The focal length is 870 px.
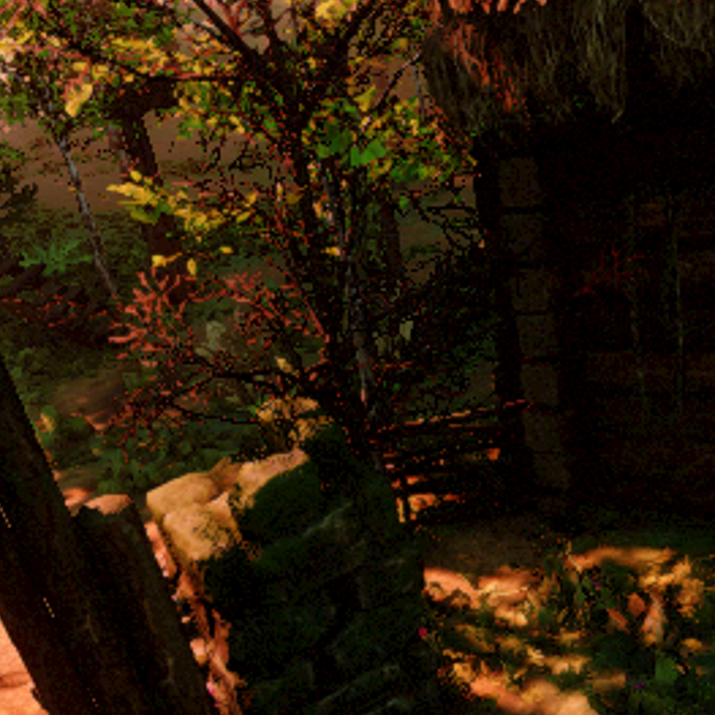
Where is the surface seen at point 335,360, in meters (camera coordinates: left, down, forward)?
(0.11, 0.06, 5.24)

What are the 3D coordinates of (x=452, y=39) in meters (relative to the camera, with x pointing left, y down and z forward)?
(-0.62, -1.90, 5.86)

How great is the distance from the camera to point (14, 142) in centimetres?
3702

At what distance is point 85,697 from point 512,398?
451 cm

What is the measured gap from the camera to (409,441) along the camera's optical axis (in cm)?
869

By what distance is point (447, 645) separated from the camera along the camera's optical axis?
5635 millimetres

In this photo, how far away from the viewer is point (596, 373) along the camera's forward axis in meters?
6.62

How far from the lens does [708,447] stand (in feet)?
20.8

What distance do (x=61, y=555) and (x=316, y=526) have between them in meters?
1.22

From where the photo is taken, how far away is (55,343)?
14428 millimetres

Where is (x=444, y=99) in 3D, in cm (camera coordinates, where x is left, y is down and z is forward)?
(-59, -161, 609)

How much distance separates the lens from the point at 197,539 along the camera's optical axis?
4106mm

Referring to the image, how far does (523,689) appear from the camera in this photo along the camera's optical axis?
514 cm

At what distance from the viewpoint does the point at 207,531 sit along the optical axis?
416 centimetres

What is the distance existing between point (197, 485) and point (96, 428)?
7.02 metres
